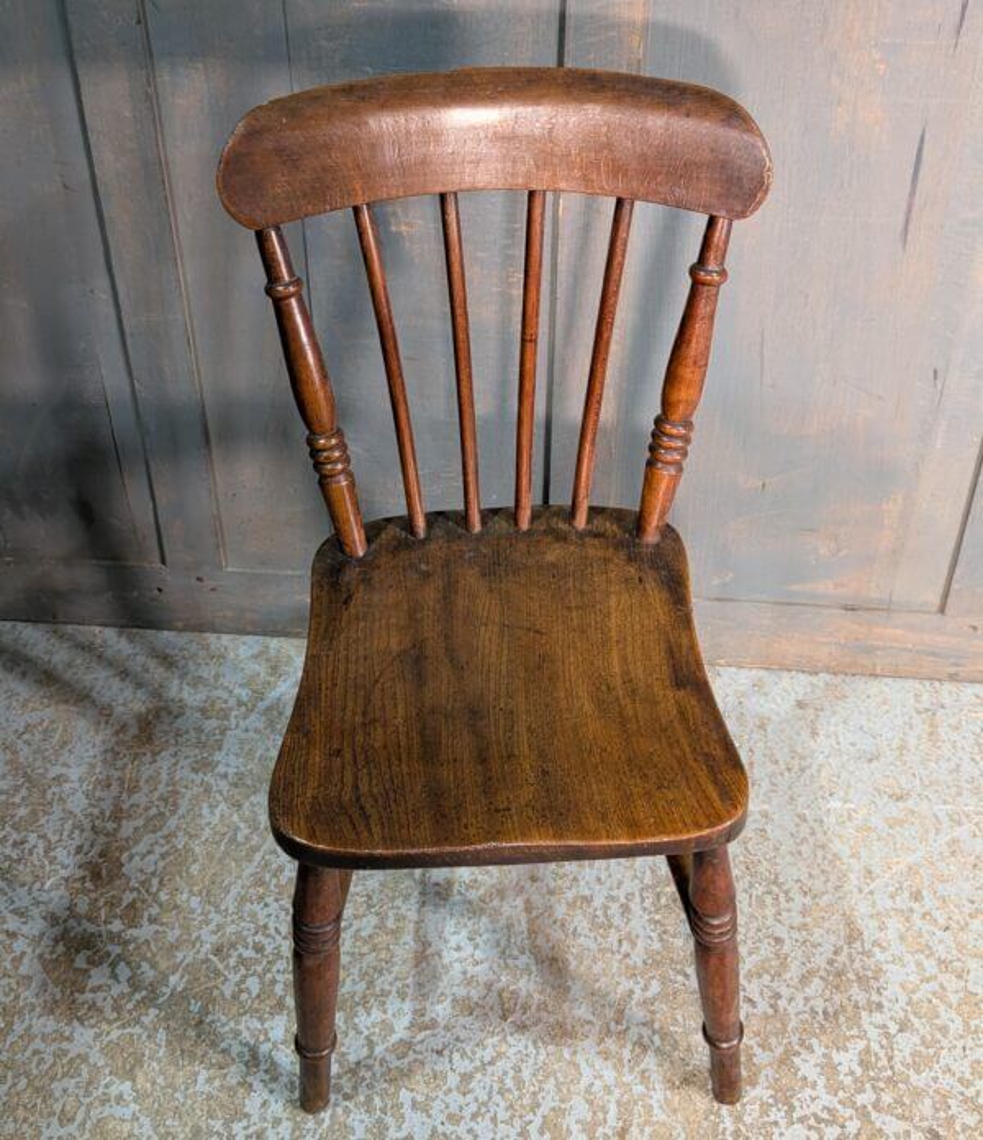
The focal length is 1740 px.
Along the camera's viewing axis, the curved top rail at pixel (493, 141) is one hundred thirty-seven centimetres out.
Along the camera's viewing axis, the chair seat at pixel (503, 701) is one hundred thirty-seven centimetres out.
Along the camera's viewing axis, the surface at (105, 954) is one hundred sixty-three centimetres out.
Along the camera's viewing axis, the surface at (972, 972) is one hundred sixty centimetres out.
Along the camera's viewing axis, the surface at (656, 241) is one hundred sixty-five centimetres out.
